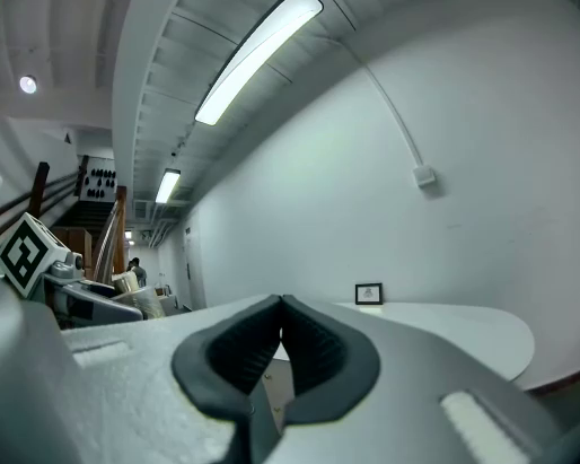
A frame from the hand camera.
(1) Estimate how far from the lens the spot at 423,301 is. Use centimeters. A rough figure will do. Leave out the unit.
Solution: 72
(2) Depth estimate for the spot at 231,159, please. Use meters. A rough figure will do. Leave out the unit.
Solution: 1.91
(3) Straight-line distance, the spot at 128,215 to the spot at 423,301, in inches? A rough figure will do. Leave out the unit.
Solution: 188
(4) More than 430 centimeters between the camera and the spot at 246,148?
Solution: no
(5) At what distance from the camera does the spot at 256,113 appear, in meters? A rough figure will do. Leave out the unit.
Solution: 1.58
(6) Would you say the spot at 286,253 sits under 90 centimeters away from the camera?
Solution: no
